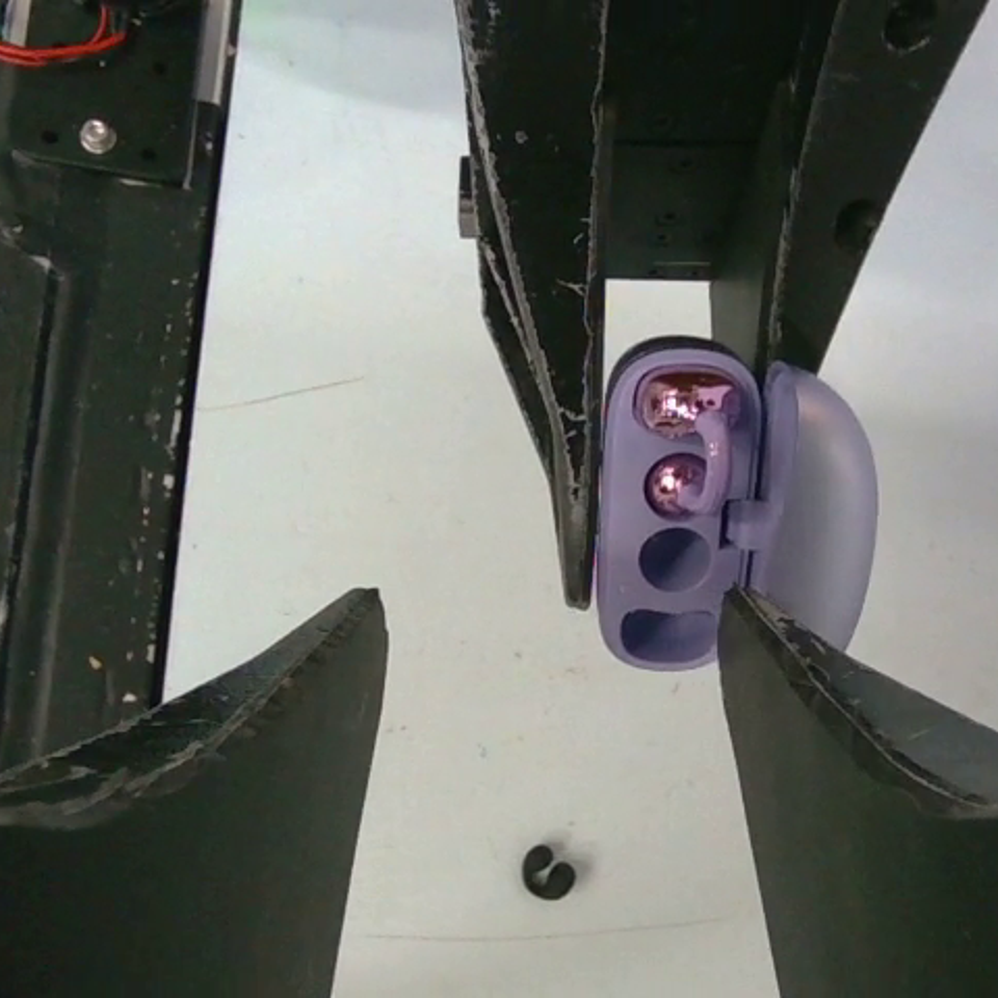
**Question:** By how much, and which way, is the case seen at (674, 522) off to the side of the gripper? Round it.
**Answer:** right: 2cm

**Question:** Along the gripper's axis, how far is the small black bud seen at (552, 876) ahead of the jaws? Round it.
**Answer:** roughly 5cm

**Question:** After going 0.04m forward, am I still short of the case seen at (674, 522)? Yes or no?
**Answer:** no

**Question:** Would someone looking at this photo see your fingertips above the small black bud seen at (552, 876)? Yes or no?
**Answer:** yes

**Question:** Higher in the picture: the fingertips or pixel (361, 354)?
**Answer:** pixel (361, 354)

